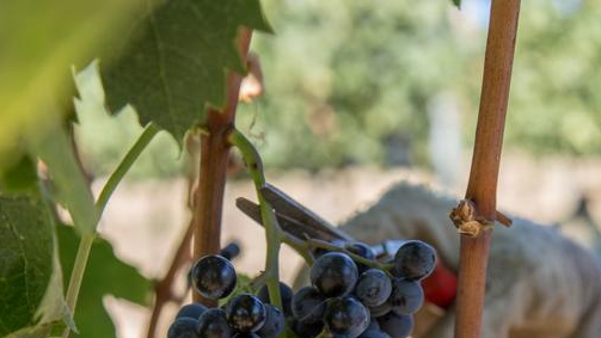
| the green stem of grape bunch maximum length | 7.3 centimeters |
